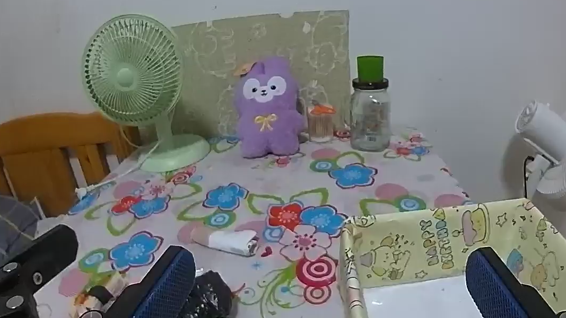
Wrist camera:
Is the width of the purple plush toy greater than 5.2 cm?
(A) No
(B) Yes
=> (B)
In this wrist-camera image, is the green lid farther from the camera than the pale yellow patterned fabric box located at (427, 244) or closer to it?
(A) farther
(B) closer
=> (A)
To get to the purple plush toy, what vertical direction in the photo does the green desk fan need to move in?
(A) up
(B) down
=> (B)
In comparison with the pale yellow patterned fabric box located at (427, 244), is the green desk fan positioned left or right in the photo?
(A) right
(B) left
=> (B)
In this image, would the green lid be right or left of the purple plush toy?
(A) right
(B) left
=> (A)
